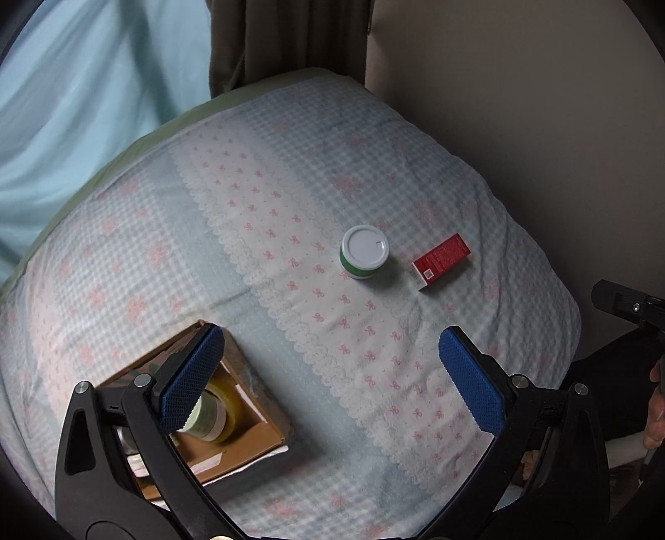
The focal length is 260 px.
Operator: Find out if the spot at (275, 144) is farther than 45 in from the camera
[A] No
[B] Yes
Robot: [A] No
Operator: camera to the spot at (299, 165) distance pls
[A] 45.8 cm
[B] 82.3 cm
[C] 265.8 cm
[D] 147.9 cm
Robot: [A] 45.8 cm
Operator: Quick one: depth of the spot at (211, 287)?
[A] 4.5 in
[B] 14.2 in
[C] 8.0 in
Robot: [B] 14.2 in
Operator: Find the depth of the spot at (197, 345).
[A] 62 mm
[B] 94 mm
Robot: [B] 94 mm
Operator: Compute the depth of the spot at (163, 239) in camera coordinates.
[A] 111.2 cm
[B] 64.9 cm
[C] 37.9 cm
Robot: [C] 37.9 cm
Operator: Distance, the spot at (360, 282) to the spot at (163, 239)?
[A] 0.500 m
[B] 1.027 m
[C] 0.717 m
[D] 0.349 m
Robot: [D] 0.349 m
